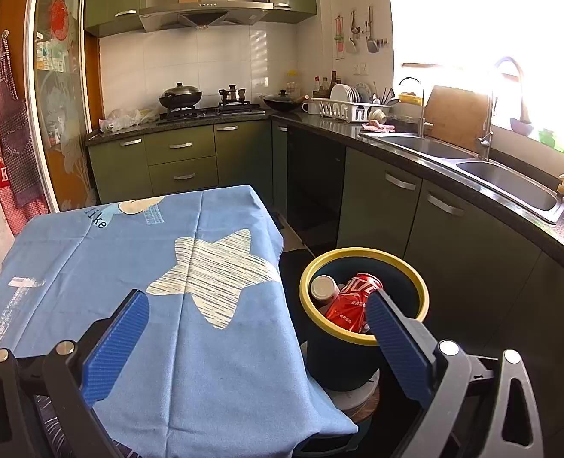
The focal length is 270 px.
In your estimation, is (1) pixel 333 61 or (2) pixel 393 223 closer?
(2) pixel 393 223

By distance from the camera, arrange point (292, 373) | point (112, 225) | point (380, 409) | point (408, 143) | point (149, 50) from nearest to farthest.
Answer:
point (292, 373) < point (112, 225) < point (380, 409) < point (408, 143) < point (149, 50)

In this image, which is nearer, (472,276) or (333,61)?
(472,276)

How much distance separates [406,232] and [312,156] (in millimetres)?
658

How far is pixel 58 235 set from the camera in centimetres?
44.6

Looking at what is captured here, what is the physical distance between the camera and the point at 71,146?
3.643 ft

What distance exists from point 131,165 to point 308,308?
5.209ft

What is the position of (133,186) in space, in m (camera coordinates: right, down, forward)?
(-0.991, -0.285, 1.548)

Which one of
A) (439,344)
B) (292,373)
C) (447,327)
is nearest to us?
(439,344)

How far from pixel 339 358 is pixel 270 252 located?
22.3cm

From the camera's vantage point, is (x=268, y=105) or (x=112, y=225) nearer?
(x=112, y=225)

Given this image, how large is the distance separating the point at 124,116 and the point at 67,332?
1.834m

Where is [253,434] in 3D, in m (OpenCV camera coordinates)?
(-0.021, 0.190, 0.187)

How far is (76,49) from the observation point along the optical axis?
1.004 meters

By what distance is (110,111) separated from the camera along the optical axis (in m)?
1.643

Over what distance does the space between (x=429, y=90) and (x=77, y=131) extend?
2062 millimetres

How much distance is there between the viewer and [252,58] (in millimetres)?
1888

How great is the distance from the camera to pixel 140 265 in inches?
15.59

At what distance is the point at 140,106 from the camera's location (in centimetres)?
173.1

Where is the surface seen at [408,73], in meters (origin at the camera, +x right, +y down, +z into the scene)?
(0.752, -0.874, 1.190)

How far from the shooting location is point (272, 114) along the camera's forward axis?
64.81 inches

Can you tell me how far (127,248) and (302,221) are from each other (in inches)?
47.46

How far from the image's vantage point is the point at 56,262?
0.374 m
